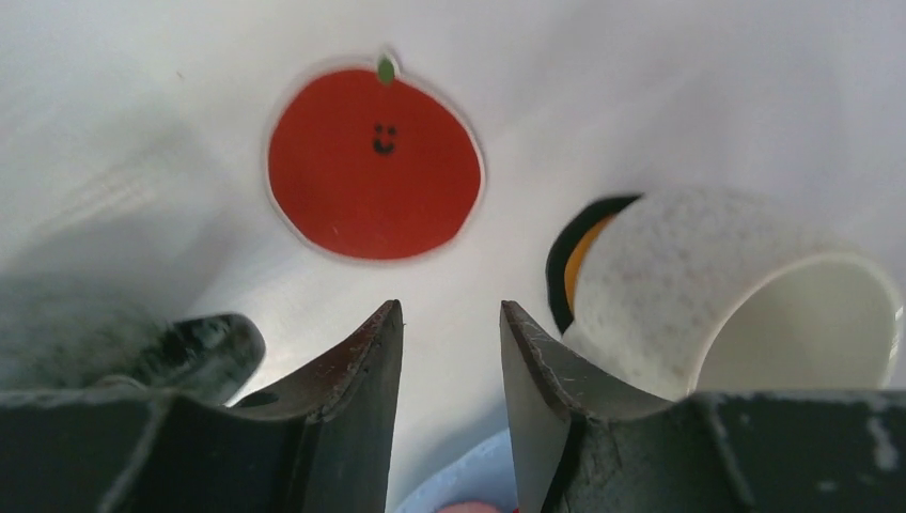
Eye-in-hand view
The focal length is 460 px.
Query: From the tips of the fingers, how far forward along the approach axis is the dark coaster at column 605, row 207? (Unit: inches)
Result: 2.8 in
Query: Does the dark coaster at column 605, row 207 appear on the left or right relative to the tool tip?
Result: right
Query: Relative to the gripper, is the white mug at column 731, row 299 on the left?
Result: no
